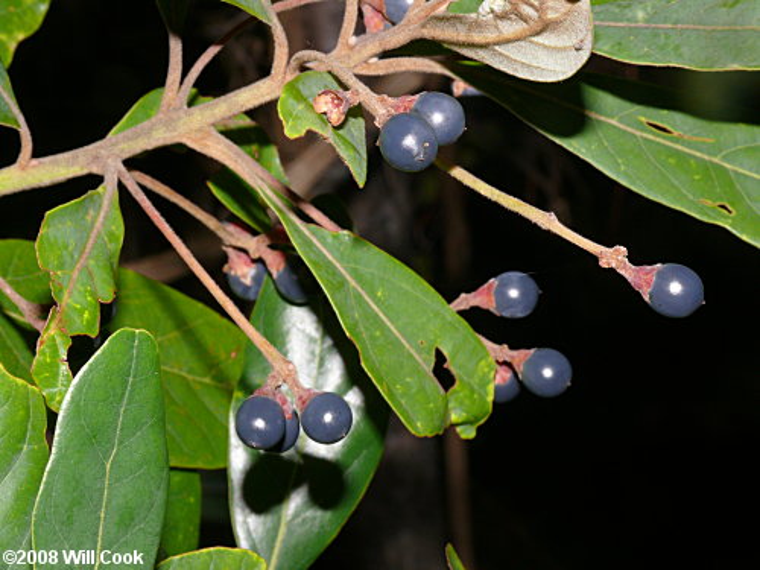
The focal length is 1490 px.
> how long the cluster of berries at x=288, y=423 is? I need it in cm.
2.1
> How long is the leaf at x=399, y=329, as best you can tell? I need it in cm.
5.8
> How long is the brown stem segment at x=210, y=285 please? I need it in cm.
5.0
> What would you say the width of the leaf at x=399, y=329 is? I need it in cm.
1.8
